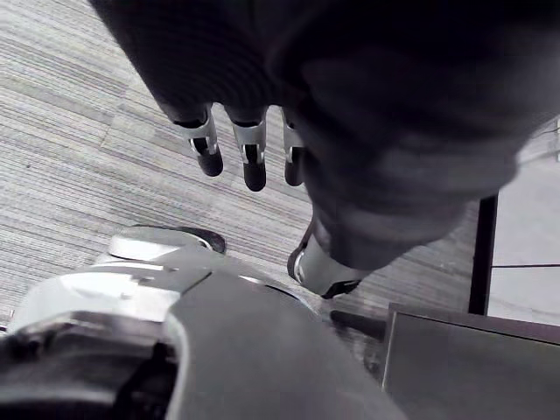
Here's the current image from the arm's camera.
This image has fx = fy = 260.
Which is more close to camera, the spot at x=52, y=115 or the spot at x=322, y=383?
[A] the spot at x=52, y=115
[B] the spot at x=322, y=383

[B] the spot at x=322, y=383

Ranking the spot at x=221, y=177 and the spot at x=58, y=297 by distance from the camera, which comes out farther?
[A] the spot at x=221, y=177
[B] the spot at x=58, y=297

[A] the spot at x=221, y=177

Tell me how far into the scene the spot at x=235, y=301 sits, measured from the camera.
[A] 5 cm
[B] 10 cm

[B] 10 cm

